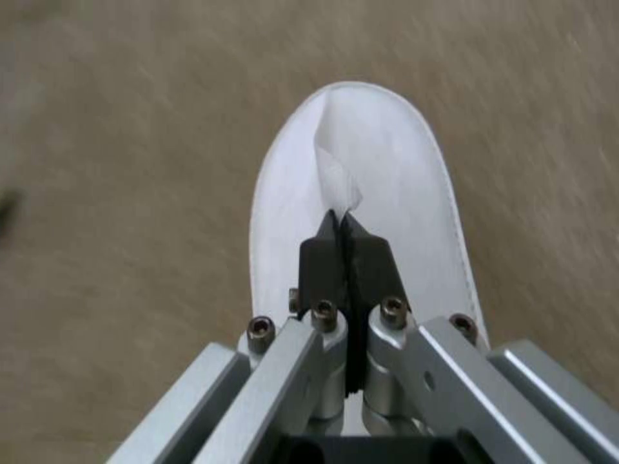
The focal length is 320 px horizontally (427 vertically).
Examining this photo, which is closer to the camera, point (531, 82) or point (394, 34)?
point (531, 82)

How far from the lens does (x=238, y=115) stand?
344 mm

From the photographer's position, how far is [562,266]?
0.197 meters

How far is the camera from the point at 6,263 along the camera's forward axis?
36.0cm

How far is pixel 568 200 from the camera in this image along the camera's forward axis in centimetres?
21.1

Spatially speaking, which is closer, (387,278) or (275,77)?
(387,278)

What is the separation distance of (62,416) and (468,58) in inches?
16.58

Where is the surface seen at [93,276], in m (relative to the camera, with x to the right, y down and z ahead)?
(-0.218, 0.034, 0.313)

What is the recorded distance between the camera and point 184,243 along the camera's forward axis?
0.296m

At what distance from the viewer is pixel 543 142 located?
0.232 meters

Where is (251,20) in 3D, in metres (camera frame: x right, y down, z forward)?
(-0.077, -0.206, 0.407)

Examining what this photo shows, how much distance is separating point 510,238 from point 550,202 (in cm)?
3.4

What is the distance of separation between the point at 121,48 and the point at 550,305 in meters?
0.577

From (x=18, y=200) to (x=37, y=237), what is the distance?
0.078 meters

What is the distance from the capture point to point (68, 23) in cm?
57.2

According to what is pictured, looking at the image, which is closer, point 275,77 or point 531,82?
point 531,82

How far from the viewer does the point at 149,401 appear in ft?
0.802
